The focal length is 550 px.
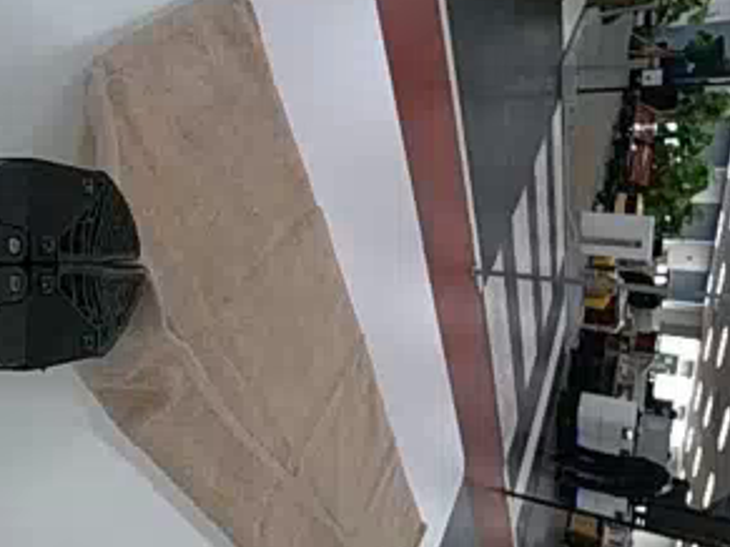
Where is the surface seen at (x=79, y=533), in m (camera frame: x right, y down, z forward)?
(-0.194, 0.176, 0.355)

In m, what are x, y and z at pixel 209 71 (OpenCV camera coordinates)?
(-0.113, -0.146, 0.382)

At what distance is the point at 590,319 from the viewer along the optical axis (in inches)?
360.92

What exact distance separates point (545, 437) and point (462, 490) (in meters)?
4.145

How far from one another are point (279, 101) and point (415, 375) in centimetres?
48.6

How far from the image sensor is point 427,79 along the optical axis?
2.870 m

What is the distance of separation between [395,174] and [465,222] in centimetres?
304.9

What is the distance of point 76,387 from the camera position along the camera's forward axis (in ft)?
1.135

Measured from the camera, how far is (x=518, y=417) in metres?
5.947

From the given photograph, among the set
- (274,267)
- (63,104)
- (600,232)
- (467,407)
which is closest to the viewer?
(63,104)

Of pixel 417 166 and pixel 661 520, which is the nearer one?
pixel 417 166

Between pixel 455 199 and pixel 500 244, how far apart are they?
1.304m

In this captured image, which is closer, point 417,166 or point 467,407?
point 417,166

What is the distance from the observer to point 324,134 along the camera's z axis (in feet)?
1.769

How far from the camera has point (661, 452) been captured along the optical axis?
8857 millimetres

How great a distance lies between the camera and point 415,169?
282.4 centimetres

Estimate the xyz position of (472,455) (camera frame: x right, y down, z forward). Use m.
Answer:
(0.848, 1.451, 4.430)

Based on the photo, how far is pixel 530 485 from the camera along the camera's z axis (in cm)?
715.4

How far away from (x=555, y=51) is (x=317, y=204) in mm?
6368

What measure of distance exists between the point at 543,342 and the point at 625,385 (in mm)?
4707

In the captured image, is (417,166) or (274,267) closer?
(274,267)

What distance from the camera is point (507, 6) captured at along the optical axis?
414.6cm

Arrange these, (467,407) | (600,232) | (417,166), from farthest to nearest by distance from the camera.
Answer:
(600,232) → (467,407) → (417,166)
